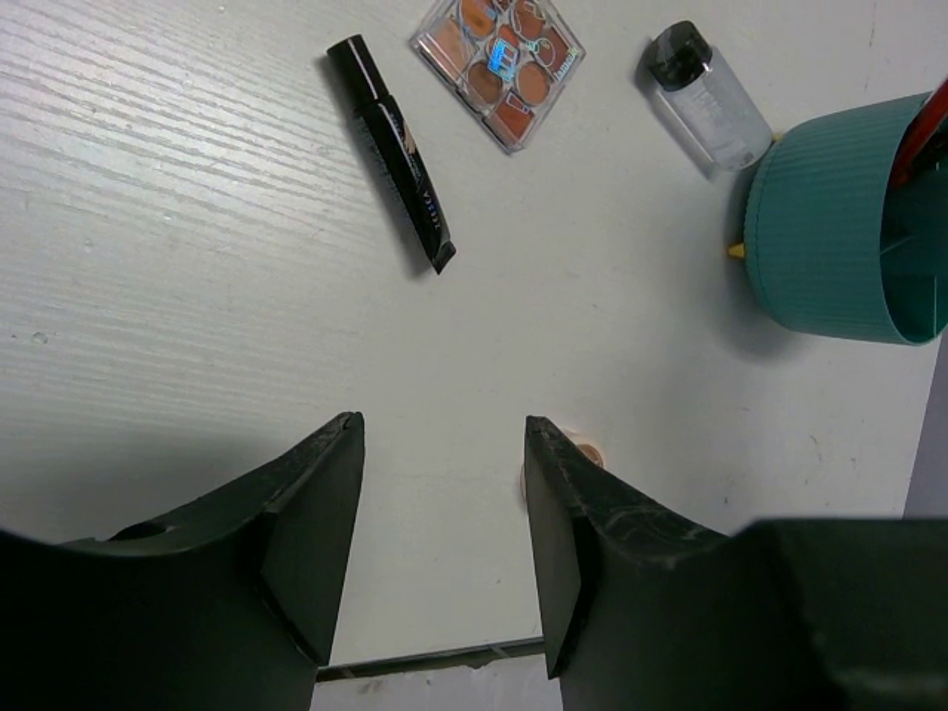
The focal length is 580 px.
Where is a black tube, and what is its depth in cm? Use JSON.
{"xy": [376, 114], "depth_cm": 23.0}
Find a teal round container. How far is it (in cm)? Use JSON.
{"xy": [821, 225], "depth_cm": 33.5}
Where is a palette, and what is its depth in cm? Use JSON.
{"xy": [508, 55], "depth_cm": 27.2}
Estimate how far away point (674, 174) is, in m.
0.353
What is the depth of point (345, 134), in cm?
24.0
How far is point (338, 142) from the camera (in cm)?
23.9
